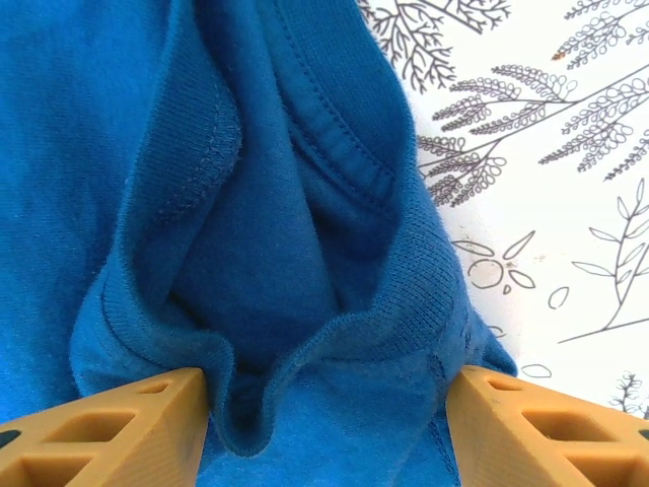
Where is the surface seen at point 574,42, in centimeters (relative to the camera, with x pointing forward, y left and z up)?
(8.3, -5.2, 4.2)

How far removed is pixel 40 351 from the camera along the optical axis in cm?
9.9

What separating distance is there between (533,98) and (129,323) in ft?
0.325

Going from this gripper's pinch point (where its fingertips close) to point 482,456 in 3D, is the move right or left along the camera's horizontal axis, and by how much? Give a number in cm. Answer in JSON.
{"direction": "right", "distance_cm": 3.0}

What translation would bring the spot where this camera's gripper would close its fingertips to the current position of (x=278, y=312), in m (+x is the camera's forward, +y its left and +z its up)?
(0.003, 0.012, 0.017)

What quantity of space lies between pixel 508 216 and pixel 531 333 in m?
0.031

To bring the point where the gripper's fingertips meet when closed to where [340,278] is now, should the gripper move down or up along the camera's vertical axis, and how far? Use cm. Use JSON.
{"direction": "up", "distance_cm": 2.5}

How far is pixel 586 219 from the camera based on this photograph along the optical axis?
9.0cm

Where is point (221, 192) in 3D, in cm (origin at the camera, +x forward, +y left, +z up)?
(9.1, 2.4, 1.1)

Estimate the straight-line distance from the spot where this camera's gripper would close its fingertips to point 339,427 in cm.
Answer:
1.3

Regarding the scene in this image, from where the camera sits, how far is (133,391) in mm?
78

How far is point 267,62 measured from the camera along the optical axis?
0.087 meters

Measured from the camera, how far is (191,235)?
0.091 metres

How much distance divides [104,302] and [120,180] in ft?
0.102

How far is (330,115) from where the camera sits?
0.091 metres

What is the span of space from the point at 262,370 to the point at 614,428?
72 mm

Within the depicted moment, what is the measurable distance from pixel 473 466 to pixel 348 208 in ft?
0.201

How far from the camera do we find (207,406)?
0.094 metres

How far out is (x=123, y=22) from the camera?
89 mm

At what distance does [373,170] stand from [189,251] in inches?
1.86

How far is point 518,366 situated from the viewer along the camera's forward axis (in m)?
0.104

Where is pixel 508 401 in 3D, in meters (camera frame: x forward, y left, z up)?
(0.074, -0.034, -0.030)
